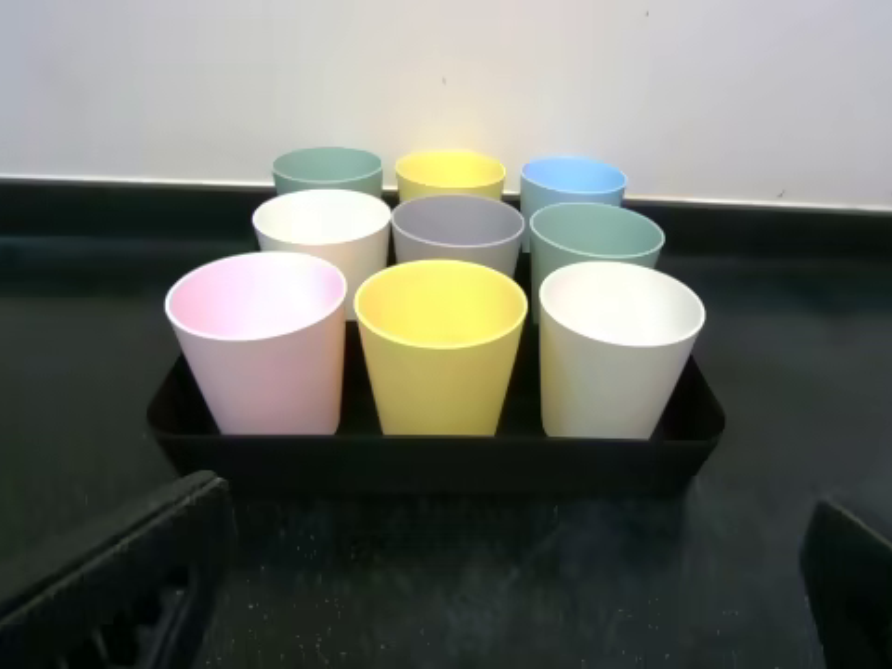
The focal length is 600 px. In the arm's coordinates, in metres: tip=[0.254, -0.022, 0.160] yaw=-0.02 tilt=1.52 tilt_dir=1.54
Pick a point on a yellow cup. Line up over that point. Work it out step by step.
Yellow cup: pixel (439, 307)
Going straight down, the gripper lands: below the picture
Offset right in the picture ≈ -0.031 m
Offset up in the picture ≈ 0.195 m
Picture right, in the arm's axes = (cos(yaw), sin(yaw)) = (cos(-0.02), sin(-0.02)) = (1.000, -0.020)
Picture up, in the arm's axes = (-sin(yaw), cos(yaw)) = (0.020, 1.000)
Move = offset right × picture right + offset up × picture up = -0.031 × (1.000, -0.020) + 0.195 × (0.020, 1.000) = (-0.027, 0.196) m
Goal = tip + move = (0.254, -0.022) + (-0.027, 0.196) = (0.227, 0.174) m
Distance to move = √((-0.027)² + 0.196²) = 0.198 m
Lined up before moving (within 0.02 m)? 0.198 ≥ 0.02, so no
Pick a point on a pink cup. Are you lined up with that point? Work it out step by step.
Pink cup: pixel (253, 307)
Going straight down, the gripper lands: below the picture
Offset right in the picture ≈ -0.120 m
Offset up in the picture ≈ 0.187 m
Picture right, in the arm's axes = (cos(yaw), sin(yaw)) = (cos(-0.02), sin(-0.02)) = (1.000, -0.020)
Picture up, in the arm's axes = (-sin(yaw), cos(yaw)) = (0.020, 1.000)
Move = offset right × picture right + offset up × picture up = -0.120 × (1.000, -0.020) + 0.187 × (0.020, 1.000) = (-0.116, 0.189) m
Goal = tip + move = (0.254, -0.022) + (-0.116, 0.189) = (0.138, 0.167) m
Distance to move = √((-0.116)² + 0.189²) = 0.222 m
Lined up (within 0.02 m)? 0.222 ≥ 0.02, so no
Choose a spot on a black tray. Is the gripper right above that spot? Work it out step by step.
Black tray: pixel (357, 461)
Going straight down, the gripper lands: below the picture
Offset right in the picture ≈ -0.058 m
Offset up in the picture ≈ 0.134 m
Picture right, in the arm's axes = (cos(yaw), sin(yaw)) = (cos(-0.02), sin(-0.02)) = (1.000, -0.020)
Picture up, in the arm's axes = (-sin(yaw), cos(yaw)) = (0.020, 1.000)
Move = offset right × picture right + offset up × picture up = -0.058 × (1.000, -0.020) + 0.134 × (0.020, 1.000) = (-0.055, 0.135) m
Goal = tip + move = (0.254, -0.022) + (-0.055, 0.135) = (0.199, 0.113) m
Distance to move = √((-0.055)² + 0.135²) = 0.146 m
Lined up (within 0.02 m)? 0.146 ≥ 0.02, so no
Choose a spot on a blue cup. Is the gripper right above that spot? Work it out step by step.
Blue cup: pixel (560, 170)
Going straight down, the gripper lands: below the picture
Offset right in the picture ≈ 0.034 m
Offset up in the picture ≈ 0.384 m
Picture right, in the arm's axes = (cos(yaw), sin(yaw)) = (cos(-0.02), sin(-0.02)) = (1.000, -0.020)
Picture up, in the arm's axes = (-sin(yaw), cos(yaw)) = (0.020, 1.000)
Move = offset right × picture right + offset up × picture up = 0.034 × (1.000, -0.020) + 0.384 × (0.020, 1.000) = (0.042, 0.383) m
Goal = tip + move = (0.254, -0.022) + (0.042, 0.383) = (0.296, 0.361) m
Distance to move = √(0.042² + 0.383²) = 0.385 m
Lined up (within 0.02 m)? 0.385 ≥ 0.02, so no
